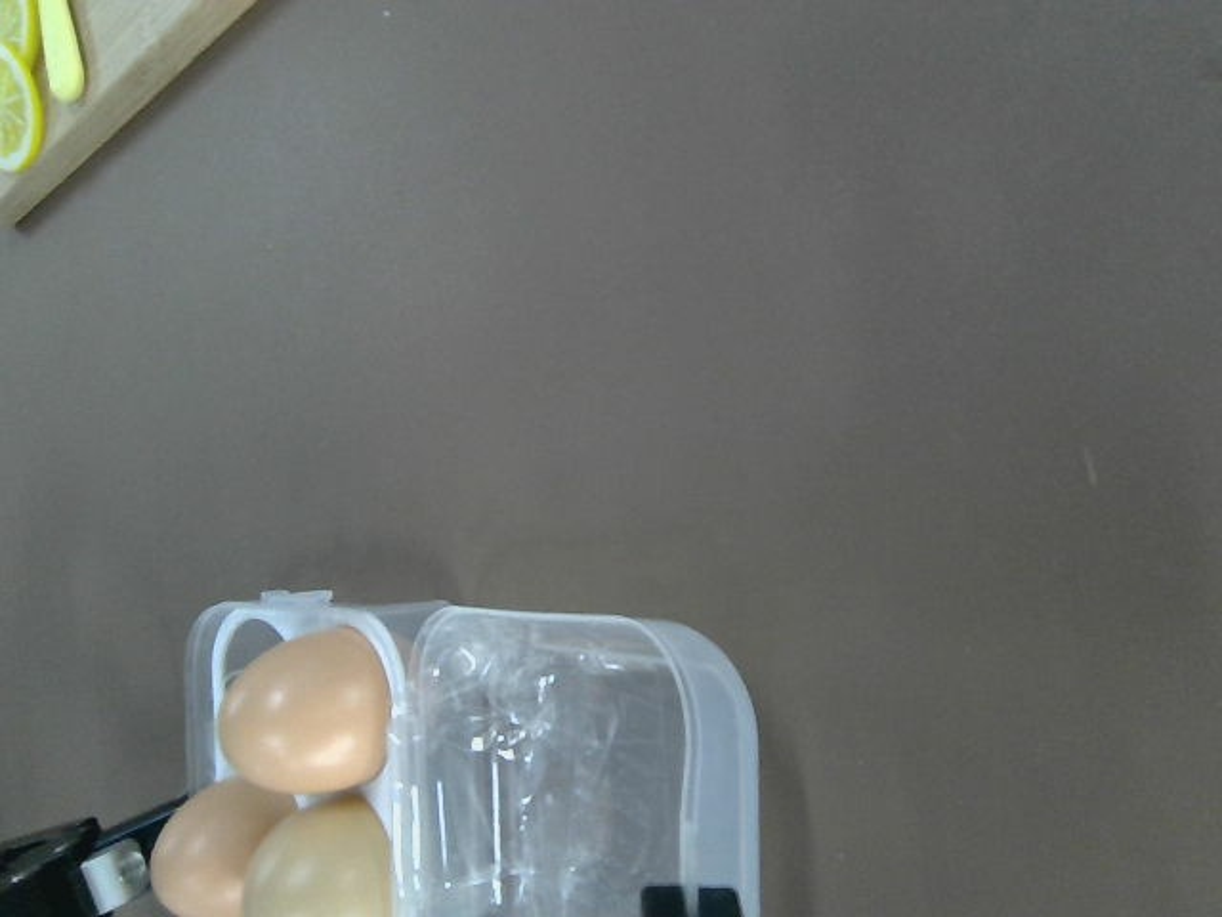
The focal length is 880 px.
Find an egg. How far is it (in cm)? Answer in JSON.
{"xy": [302, 717], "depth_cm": 22.4}
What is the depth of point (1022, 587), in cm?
17.6
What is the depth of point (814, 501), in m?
0.202
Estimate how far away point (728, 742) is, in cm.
20.9
